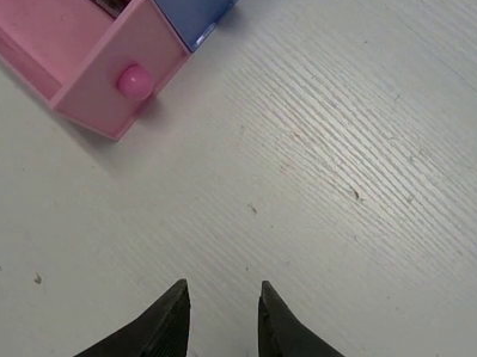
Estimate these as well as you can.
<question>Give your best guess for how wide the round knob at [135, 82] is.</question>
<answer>1.8 centimetres, roughly.</answer>
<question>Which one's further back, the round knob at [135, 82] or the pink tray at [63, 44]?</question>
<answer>That would be the pink tray.</answer>
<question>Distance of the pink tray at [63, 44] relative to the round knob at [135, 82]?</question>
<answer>They're about 8.8 centimetres apart.</answer>
